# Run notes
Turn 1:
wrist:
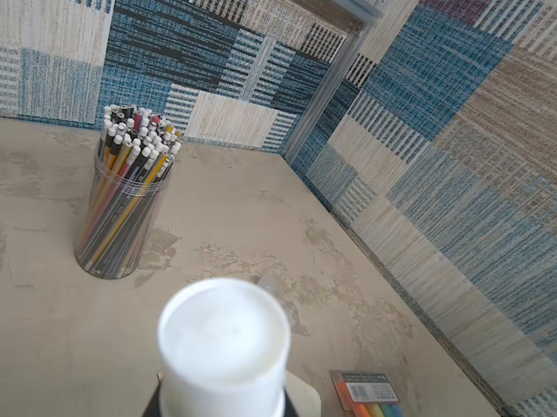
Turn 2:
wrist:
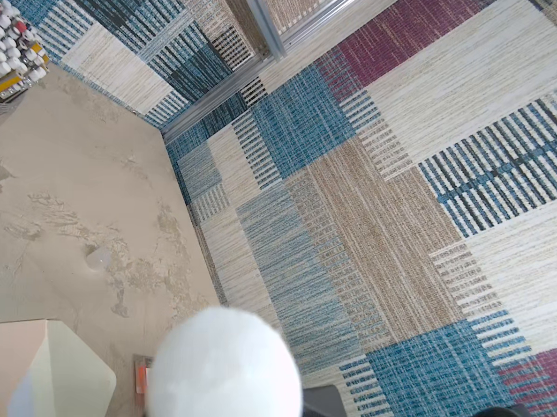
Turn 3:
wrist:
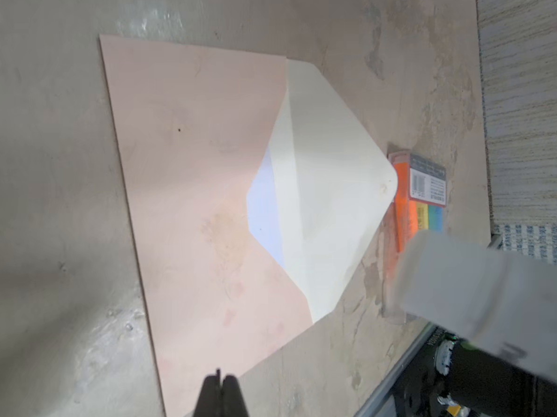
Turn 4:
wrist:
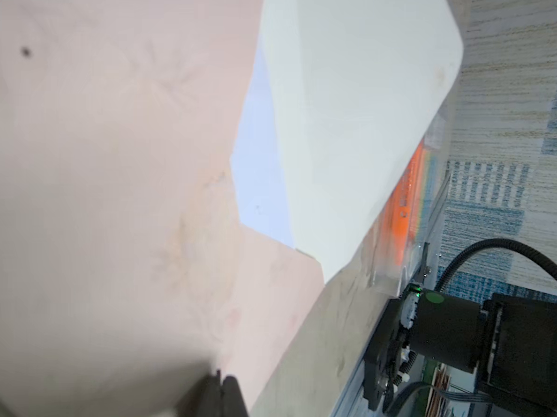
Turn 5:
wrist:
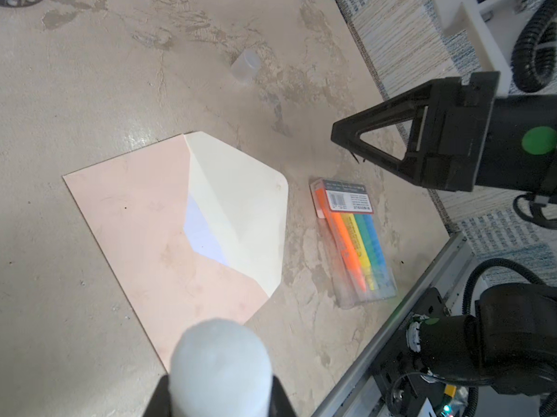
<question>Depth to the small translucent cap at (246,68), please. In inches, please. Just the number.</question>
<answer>13.8</answer>
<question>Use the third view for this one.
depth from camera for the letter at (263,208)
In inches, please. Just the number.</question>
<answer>7.2</answer>
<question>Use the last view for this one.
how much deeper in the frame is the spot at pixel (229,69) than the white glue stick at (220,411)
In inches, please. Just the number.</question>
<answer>11.6</answer>
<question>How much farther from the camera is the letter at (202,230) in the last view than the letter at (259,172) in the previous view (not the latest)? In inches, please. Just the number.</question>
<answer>6.8</answer>
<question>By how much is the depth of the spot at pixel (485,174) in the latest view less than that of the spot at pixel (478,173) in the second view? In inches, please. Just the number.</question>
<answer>17.1</answer>
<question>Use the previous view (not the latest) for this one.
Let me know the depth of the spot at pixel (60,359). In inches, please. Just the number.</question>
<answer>2.0</answer>
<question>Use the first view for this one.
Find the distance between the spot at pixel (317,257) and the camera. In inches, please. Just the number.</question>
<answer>25.8</answer>
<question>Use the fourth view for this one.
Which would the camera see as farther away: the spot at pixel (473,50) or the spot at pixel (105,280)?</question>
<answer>spot at pixel (473,50)</answer>
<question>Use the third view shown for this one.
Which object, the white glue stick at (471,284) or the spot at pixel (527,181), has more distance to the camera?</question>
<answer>spot at pixel (527,181)</answer>
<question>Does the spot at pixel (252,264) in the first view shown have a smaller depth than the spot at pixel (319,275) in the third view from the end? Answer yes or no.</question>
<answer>No</answer>
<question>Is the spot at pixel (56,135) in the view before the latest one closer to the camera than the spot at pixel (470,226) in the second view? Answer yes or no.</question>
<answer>Yes</answer>
